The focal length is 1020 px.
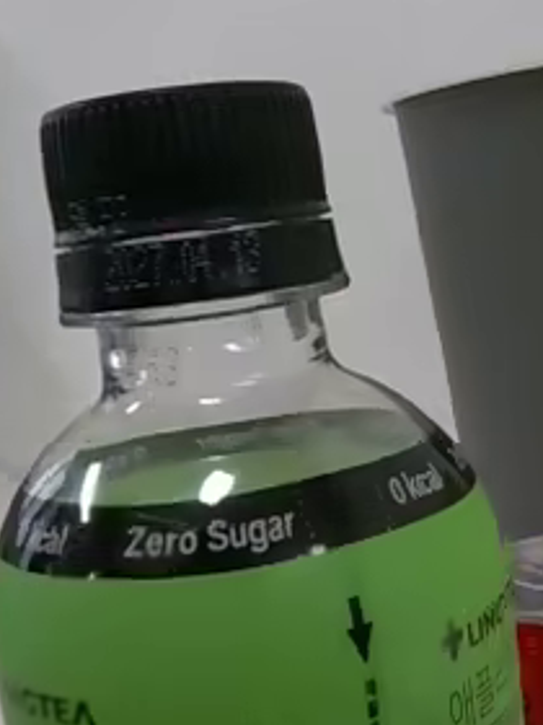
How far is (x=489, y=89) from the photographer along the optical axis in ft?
1.073

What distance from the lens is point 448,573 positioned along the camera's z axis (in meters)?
0.103

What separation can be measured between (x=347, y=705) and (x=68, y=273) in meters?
0.055

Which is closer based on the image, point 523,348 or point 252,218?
point 252,218

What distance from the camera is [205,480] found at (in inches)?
4.03

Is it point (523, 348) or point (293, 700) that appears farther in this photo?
point (523, 348)

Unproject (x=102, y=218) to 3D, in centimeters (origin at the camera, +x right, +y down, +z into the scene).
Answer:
(-1.7, -1.4, 10.8)

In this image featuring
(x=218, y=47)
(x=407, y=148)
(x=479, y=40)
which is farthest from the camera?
(x=218, y=47)

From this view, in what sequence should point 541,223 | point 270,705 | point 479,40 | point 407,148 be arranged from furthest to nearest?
1. point 479,40
2. point 407,148
3. point 541,223
4. point 270,705

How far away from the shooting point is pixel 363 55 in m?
0.556

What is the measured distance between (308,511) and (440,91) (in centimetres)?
27.1

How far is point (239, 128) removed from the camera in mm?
108

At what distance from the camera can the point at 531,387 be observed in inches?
13.97

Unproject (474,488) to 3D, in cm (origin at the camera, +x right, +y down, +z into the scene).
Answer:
(2.3, 1.4, 11.5)

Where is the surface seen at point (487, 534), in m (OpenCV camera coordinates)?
(0.024, 0.019, 0.111)

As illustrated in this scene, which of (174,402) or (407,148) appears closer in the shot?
(174,402)

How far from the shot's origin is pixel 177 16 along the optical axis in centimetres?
61.7

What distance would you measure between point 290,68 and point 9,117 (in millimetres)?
229

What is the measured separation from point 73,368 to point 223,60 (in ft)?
0.847

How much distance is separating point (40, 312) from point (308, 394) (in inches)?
26.29

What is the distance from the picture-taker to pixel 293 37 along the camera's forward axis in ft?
1.893

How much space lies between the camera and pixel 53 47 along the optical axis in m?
0.678

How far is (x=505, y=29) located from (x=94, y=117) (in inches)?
17.51
